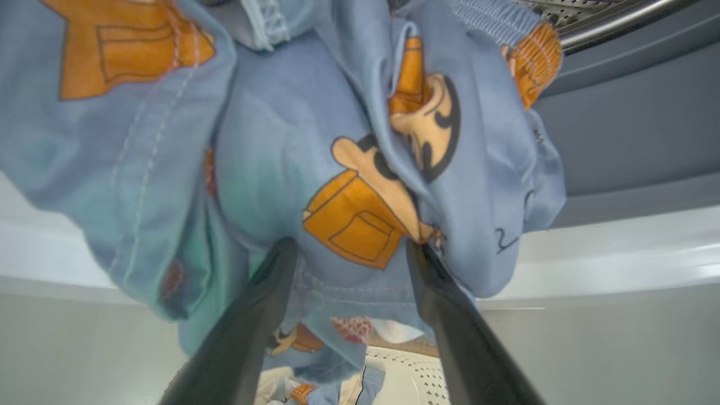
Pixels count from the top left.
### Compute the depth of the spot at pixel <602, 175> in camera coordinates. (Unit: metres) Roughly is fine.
0.09

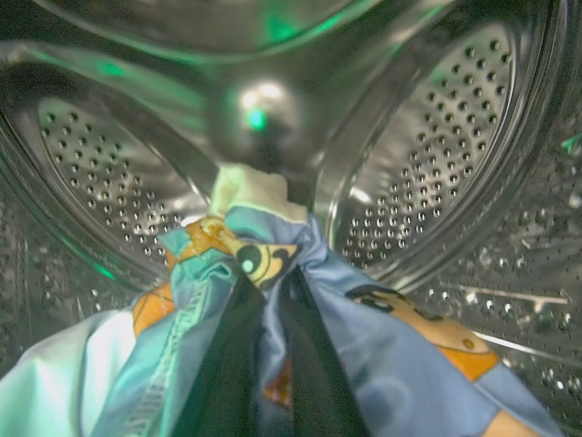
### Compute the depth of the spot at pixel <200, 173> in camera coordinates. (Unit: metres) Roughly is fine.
0.32

